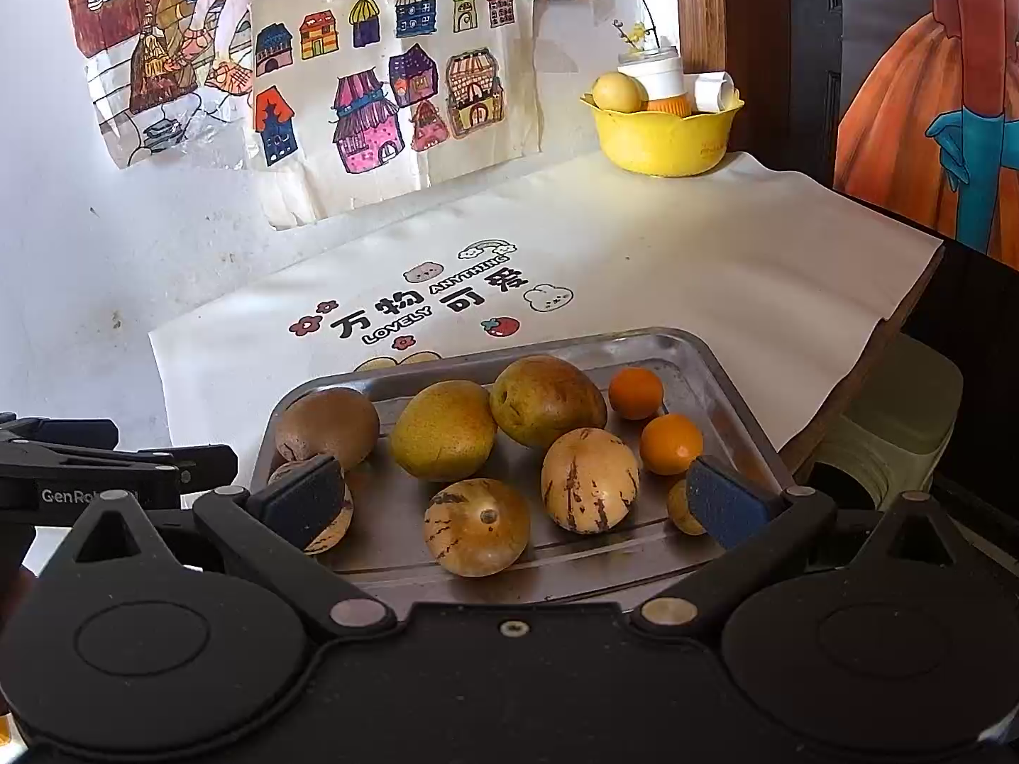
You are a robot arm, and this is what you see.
Using a camera frame where z increases straight out from the lens, is the z value of the paper roll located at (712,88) larger than that of the large yellow fruit located at (589,475)?
A) no
B) yes
B
Sweeping your eyes across from the right edge, would the paper roll be seen before or after the midpoint?
A) before
B) after
A
To drag the paper roll toward the centre of the photo, which way should it be pulled, right or left?
A) left
B) right
A
